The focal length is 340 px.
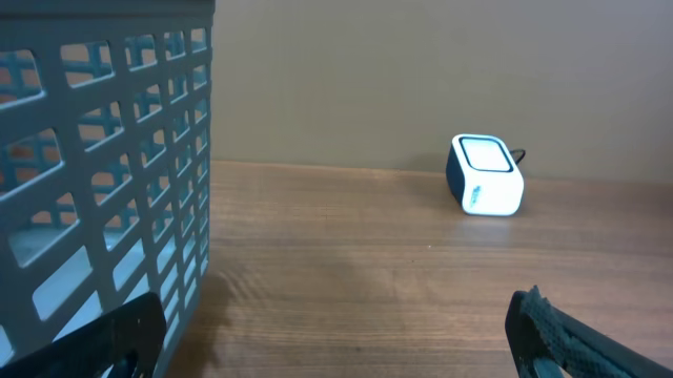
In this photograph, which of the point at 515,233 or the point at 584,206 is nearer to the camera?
the point at 515,233

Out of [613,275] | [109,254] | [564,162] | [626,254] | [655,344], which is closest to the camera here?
[109,254]

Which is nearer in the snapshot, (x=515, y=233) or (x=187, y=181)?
(x=187, y=181)

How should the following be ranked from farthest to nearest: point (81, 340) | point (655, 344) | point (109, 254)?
point (655, 344)
point (109, 254)
point (81, 340)

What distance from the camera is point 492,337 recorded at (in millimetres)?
312

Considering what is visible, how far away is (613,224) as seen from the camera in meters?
0.52

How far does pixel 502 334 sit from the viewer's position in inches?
12.47

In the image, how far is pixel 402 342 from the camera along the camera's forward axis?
300 millimetres

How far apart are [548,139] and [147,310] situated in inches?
28.03

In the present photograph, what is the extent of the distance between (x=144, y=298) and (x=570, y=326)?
100mm

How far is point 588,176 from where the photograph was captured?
670 mm

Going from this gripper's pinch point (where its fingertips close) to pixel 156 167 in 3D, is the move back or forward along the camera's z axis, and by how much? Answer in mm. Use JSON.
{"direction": "forward", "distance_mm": 84}

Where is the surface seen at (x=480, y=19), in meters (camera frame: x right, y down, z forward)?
(0.225, -0.270, 0.534)

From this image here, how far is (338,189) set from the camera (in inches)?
21.71

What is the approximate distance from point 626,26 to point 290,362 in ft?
2.30

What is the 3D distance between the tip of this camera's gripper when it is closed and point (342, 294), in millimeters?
263

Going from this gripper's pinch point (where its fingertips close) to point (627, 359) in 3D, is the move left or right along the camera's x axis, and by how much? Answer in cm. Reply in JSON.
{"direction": "right", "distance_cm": 5.2}

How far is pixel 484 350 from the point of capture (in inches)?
11.81

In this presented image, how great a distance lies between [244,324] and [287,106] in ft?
1.27

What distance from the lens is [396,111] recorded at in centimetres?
59.8

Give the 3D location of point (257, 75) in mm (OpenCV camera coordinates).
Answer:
(-132, -191, 562)

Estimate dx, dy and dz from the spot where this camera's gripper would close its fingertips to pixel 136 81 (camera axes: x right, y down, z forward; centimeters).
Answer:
(-8.6, -8.1, 5.1)

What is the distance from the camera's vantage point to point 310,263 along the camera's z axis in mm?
388

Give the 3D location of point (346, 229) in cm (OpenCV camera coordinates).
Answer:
(1.2, 5.2, 45.2)

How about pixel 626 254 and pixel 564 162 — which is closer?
pixel 626 254

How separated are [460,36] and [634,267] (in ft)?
1.33

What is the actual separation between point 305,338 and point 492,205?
1.133ft
